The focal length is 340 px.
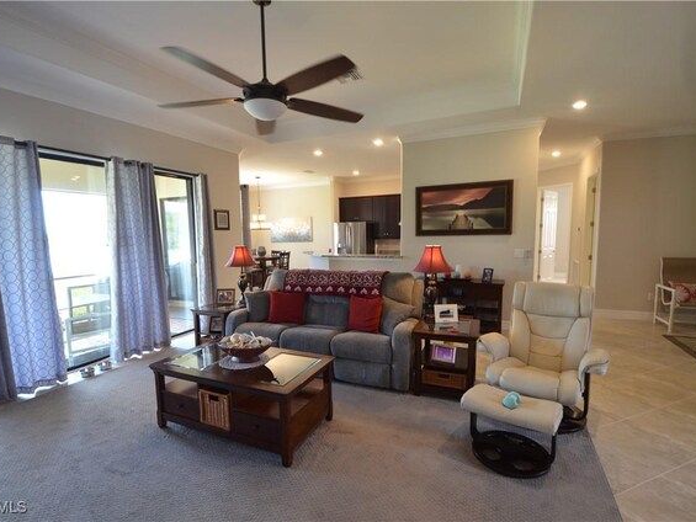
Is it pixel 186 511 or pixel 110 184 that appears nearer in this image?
pixel 186 511

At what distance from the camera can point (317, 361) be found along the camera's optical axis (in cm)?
253

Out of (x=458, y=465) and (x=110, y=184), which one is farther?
(x=110, y=184)

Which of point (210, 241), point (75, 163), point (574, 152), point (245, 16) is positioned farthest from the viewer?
point (574, 152)

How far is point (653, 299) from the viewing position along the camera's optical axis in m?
5.28

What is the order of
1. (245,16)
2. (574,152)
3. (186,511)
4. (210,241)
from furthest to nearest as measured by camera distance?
1. (574,152)
2. (210,241)
3. (245,16)
4. (186,511)

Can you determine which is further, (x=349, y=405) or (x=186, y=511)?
(x=349, y=405)

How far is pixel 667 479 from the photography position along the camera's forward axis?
2.00 meters

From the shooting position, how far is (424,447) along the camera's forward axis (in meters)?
2.26

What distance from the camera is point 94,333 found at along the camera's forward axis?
3.81 meters

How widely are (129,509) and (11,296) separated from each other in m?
2.30

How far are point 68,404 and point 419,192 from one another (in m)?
4.56

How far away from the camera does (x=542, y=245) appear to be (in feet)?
30.5

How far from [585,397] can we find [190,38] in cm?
419

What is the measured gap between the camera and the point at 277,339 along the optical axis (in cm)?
336

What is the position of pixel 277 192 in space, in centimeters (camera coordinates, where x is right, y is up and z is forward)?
(-197, 189, 943)

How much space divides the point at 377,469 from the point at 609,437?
5.38 feet

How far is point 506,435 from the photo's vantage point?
2.29 metres

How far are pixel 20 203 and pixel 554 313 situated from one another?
15.2 ft

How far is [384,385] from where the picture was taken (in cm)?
304

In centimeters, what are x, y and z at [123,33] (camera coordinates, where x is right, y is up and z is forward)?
(-185, 187, 276)

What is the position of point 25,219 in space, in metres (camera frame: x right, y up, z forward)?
(-2.85, 0.36, 2.92)

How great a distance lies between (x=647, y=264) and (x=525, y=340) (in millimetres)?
3923
